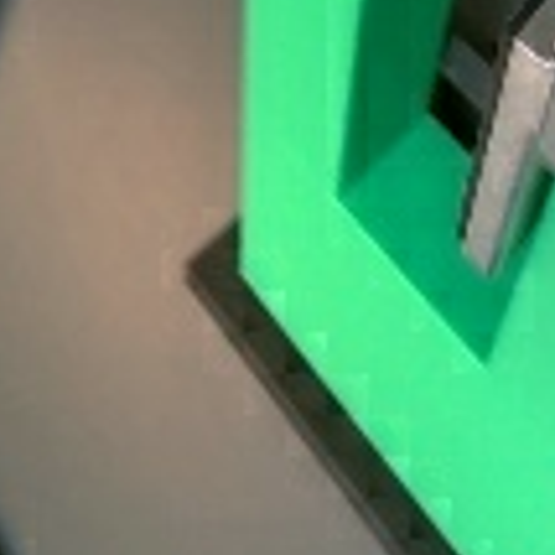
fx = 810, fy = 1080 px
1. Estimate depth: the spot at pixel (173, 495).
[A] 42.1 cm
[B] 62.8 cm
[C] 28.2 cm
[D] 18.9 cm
C
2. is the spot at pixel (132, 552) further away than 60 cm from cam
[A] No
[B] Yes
A
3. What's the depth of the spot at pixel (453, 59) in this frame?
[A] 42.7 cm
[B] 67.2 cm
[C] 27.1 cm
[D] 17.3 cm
D
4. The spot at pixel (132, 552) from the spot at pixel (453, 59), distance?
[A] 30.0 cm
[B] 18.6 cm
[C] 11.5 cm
B
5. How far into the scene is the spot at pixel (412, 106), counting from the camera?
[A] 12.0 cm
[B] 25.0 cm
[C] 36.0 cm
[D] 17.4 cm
D
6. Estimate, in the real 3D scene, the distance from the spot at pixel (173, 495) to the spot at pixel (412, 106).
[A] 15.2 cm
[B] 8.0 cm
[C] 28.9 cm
A
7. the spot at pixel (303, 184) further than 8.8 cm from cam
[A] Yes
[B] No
A
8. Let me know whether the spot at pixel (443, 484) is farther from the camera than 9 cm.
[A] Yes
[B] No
A
